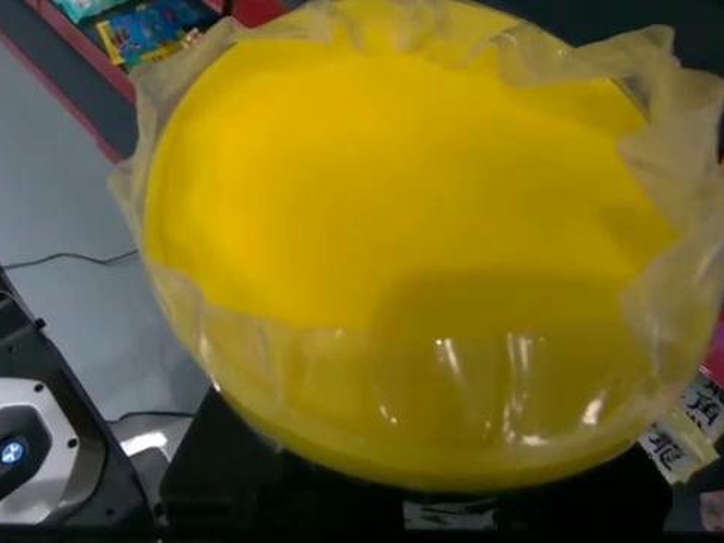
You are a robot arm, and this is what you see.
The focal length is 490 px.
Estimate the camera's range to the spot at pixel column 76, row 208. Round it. 5 feet.
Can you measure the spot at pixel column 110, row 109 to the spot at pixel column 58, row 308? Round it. 2 feet.
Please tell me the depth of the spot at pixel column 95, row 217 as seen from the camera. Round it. 5 feet.
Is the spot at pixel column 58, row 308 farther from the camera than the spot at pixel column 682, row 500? Yes.
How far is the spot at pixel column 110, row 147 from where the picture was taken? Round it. 5 feet.
